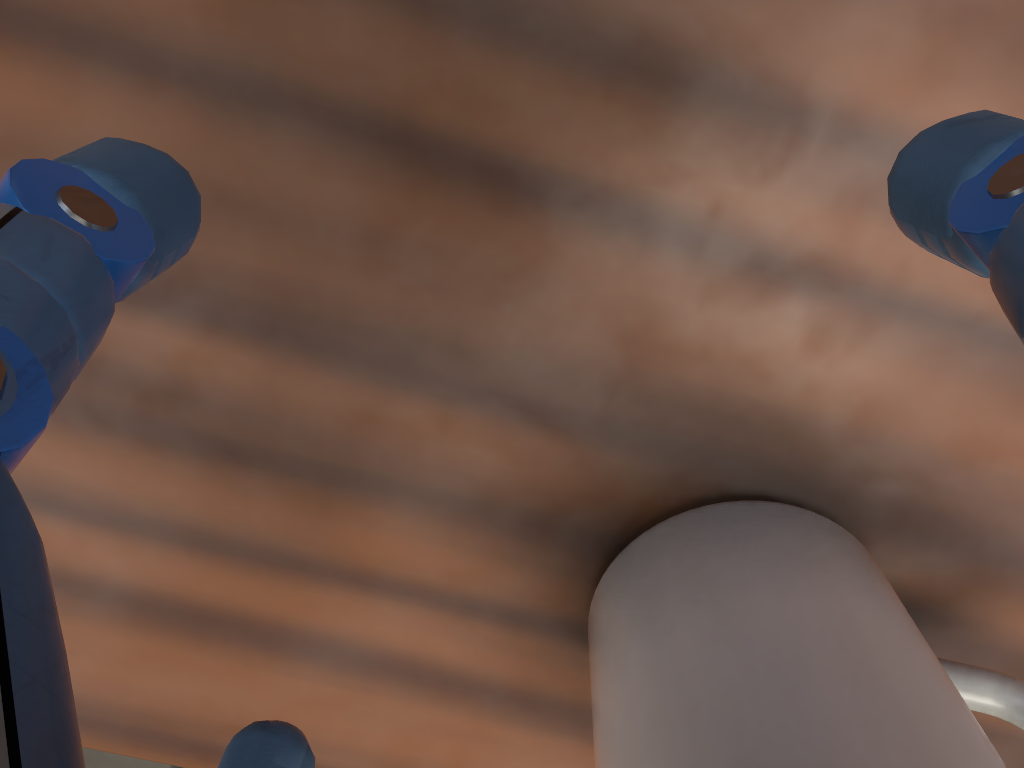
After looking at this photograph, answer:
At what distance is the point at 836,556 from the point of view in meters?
0.187

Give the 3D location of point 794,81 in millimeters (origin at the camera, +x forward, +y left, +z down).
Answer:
(164, -57, -61)

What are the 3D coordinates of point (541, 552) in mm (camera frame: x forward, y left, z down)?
(217, -8, 45)

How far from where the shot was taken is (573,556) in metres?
0.217

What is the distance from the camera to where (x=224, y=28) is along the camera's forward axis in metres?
0.162

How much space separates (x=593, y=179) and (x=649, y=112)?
0.018 metres

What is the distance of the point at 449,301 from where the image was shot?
186mm

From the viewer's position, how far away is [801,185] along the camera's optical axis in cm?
17.3

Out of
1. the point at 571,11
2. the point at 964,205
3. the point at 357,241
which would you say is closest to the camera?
the point at 964,205

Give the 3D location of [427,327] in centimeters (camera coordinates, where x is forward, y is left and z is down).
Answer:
(18.9, 2.0, -1.3)

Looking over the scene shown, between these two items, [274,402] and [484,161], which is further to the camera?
[274,402]

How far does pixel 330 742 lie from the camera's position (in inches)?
9.88

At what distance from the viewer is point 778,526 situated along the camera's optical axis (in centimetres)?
19.3

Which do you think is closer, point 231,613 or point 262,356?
point 262,356

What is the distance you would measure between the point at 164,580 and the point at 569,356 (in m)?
0.130

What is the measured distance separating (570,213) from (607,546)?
0.090 meters

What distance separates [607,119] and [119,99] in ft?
0.333

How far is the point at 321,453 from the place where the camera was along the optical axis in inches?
8.07

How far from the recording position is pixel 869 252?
0.179 meters

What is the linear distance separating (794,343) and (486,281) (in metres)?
0.073

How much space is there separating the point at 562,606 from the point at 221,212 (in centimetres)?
13.5

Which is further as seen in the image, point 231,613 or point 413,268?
point 231,613

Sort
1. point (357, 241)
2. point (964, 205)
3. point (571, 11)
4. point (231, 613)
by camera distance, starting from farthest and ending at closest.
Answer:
point (231, 613) → point (357, 241) → point (571, 11) → point (964, 205)
